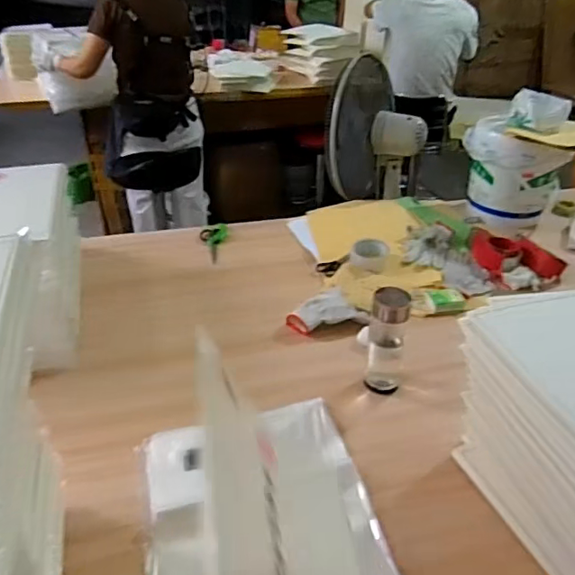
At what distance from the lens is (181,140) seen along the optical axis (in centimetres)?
225.5

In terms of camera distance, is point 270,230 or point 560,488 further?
point 270,230

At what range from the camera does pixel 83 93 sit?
2.35 meters

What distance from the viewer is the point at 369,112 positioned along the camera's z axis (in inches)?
60.49

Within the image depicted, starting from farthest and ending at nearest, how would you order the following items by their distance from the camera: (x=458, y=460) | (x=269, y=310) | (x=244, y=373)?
(x=269, y=310), (x=244, y=373), (x=458, y=460)

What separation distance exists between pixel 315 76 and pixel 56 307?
6.998 feet

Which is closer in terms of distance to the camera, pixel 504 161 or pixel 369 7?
pixel 504 161

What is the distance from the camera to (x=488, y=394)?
70.4 cm

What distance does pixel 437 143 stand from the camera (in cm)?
241.6

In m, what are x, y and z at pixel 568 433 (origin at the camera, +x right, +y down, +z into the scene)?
(0.297, 0.155, 0.552)

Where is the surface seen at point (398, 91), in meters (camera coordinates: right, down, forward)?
(0.513, -0.903, 2.402)

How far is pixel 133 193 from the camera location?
2.41 m

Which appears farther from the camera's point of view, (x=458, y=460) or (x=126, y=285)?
(x=126, y=285)

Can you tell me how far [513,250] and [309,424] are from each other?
659mm

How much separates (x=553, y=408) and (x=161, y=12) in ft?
6.41

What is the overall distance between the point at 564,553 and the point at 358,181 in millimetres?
1205

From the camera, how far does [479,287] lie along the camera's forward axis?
1146 millimetres

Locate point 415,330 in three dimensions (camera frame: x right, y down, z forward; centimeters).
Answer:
(25.1, 8.4, 103.1)

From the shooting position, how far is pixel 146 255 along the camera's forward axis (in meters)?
1.28

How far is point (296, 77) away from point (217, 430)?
2.53 meters

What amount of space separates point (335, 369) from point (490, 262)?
501 millimetres

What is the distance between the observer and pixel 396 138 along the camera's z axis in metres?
1.45

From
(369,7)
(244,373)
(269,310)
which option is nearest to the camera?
(244,373)
